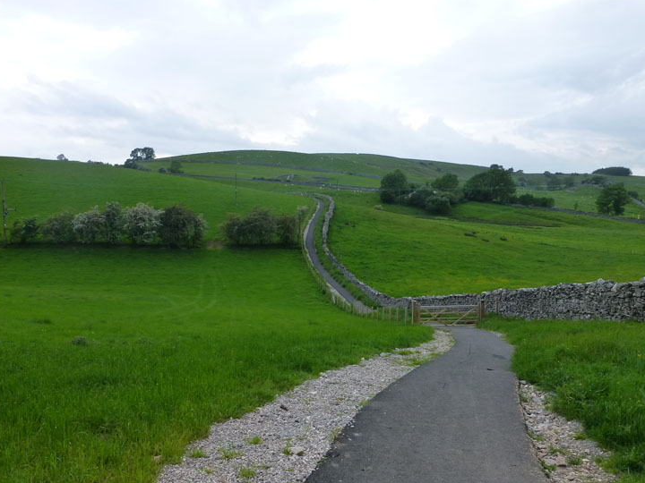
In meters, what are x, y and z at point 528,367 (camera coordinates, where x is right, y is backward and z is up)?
(5.89, -11.51, -3.60)

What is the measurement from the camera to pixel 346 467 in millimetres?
6081

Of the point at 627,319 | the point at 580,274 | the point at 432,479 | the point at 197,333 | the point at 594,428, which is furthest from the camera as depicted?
the point at 580,274

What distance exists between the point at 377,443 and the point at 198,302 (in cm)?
3710

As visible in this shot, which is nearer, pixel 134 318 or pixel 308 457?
pixel 308 457

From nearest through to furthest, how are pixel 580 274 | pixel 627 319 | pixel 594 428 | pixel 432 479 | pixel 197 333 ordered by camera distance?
1. pixel 432 479
2. pixel 594 428
3. pixel 627 319
4. pixel 197 333
5. pixel 580 274

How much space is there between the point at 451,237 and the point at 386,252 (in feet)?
60.6

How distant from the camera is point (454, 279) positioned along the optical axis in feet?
174

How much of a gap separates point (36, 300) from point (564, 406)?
40.9m

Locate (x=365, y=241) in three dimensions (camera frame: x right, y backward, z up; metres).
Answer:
(7.70, -74.17, -0.16)

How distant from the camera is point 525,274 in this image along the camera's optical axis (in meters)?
54.7

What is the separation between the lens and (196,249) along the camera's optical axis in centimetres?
6781

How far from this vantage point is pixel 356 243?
72653 mm

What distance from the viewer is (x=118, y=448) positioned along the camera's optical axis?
602 cm

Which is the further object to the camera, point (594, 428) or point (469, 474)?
point (594, 428)

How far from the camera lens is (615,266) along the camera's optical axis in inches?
2178

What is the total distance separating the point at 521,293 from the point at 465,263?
3648 centimetres

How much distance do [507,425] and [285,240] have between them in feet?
211

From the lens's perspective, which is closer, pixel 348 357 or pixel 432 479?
pixel 432 479

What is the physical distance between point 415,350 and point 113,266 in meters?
53.3

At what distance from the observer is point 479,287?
45.4m

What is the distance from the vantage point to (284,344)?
47.4 ft

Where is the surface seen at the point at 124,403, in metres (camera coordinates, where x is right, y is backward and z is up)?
(-3.64, -7.69, -3.01)
